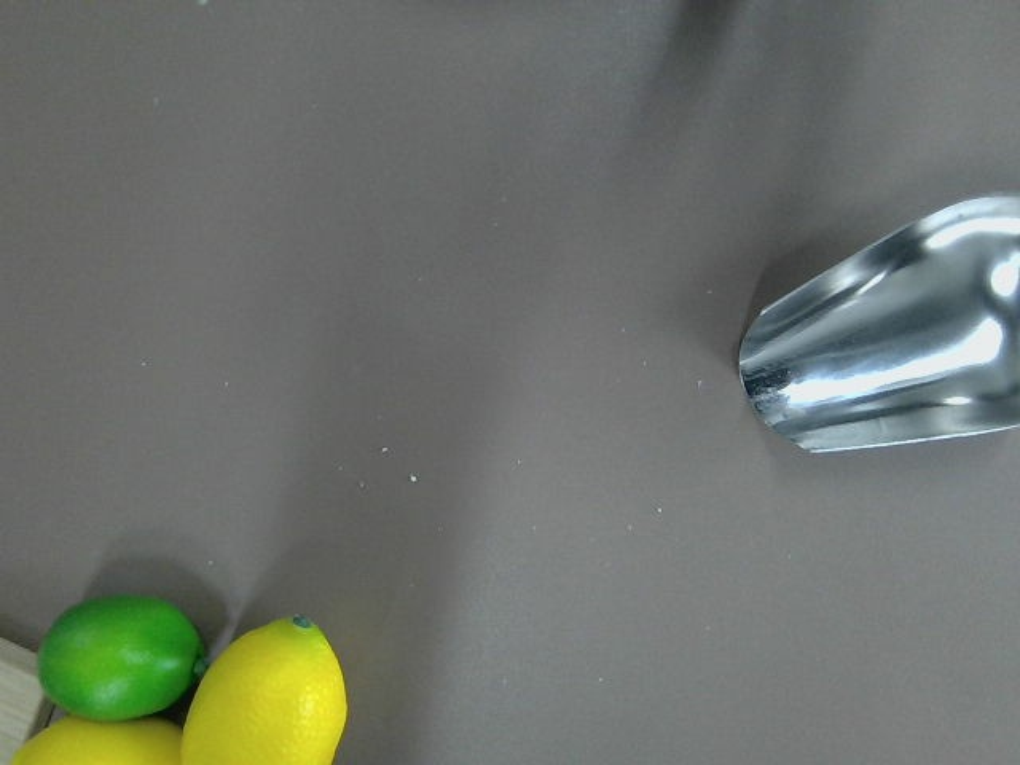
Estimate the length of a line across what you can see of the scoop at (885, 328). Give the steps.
Actual size ≈ 8.7 cm
Opposite edges: (874, 242), (900, 443)
Size in pixels = sqrt((900 - 874)^2 + (443 - 242)^2) = 203 px
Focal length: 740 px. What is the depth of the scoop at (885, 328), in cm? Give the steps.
Distance from the camera = focal length * actual size / size in pixels = 740 * 8.7 / 203 = 31.7 cm
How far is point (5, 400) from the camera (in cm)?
35.9
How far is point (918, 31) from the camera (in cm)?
33.4
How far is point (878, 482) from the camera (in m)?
0.344
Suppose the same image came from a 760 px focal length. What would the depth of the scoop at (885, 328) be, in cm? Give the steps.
Distance from the camera = focal length * actual size / size in pixels = 760 * 8.7 / 203 = 32.6 cm
